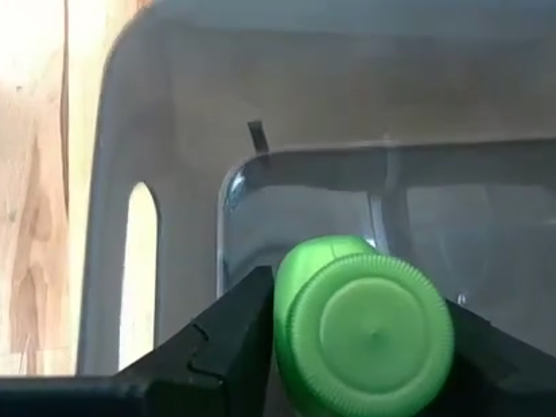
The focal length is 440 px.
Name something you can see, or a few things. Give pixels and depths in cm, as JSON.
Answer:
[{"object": "green bottle", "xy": [364, 335], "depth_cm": 6.4}]

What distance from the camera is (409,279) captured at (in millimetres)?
67

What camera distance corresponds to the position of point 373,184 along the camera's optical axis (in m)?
0.167

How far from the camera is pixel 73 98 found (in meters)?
0.187

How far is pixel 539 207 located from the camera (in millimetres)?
159

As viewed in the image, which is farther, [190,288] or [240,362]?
[190,288]

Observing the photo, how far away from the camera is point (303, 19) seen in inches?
4.19

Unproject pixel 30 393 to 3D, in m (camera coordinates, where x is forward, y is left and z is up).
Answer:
(0.035, 0.020, -0.015)

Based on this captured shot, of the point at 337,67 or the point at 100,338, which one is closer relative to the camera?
the point at 100,338

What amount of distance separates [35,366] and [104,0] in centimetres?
15.8

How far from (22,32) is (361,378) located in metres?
0.213

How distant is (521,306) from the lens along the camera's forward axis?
5.93 inches

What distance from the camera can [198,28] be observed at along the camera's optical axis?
0.104m

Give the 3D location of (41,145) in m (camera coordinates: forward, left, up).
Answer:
(0.183, 0.098, 0.026)

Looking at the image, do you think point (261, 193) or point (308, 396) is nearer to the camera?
point (308, 396)

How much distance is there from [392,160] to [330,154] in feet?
0.079

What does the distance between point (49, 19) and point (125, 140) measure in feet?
0.461

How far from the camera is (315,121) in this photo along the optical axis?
6.20 inches
